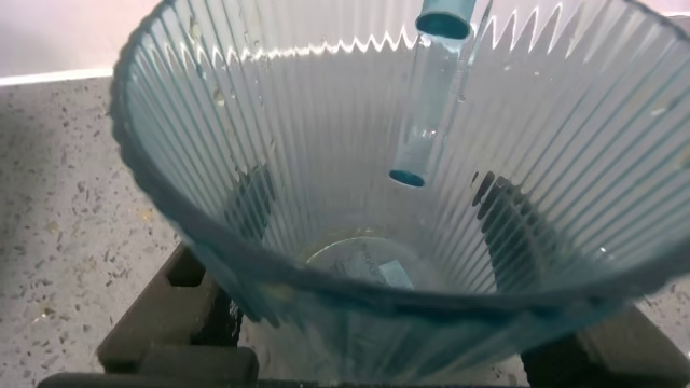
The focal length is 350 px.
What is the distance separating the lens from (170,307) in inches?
2.84

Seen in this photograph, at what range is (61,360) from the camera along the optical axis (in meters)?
0.123

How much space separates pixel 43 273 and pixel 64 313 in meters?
0.022

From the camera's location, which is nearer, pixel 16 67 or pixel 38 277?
pixel 38 277

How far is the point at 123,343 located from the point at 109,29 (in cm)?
19.6

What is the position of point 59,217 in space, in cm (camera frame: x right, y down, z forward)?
(-12.6, 0.9, 15.4)

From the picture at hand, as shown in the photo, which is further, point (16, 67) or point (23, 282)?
point (16, 67)

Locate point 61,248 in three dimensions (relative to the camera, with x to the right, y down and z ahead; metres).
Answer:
(-0.118, 0.021, 0.146)

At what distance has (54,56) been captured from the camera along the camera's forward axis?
195mm

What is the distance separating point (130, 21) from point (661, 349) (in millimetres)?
249

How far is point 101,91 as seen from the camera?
0.200 meters

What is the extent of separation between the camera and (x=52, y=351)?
0.124 metres

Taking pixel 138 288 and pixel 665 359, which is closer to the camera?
pixel 665 359

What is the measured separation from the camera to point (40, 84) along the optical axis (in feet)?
0.653

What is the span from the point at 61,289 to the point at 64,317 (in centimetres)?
1.2

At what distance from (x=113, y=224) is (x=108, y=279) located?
0.085 feet

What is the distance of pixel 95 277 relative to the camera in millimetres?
140

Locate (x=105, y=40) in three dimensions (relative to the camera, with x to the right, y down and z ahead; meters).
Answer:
(-0.133, -0.088, 0.194)

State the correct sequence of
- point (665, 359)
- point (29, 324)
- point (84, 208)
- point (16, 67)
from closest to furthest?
point (665, 359) → point (29, 324) → point (84, 208) → point (16, 67)

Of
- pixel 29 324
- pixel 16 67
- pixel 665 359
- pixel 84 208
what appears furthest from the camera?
pixel 16 67

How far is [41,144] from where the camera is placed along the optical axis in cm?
17.5

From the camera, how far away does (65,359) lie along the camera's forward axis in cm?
12.3

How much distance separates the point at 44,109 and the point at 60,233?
3.35 inches
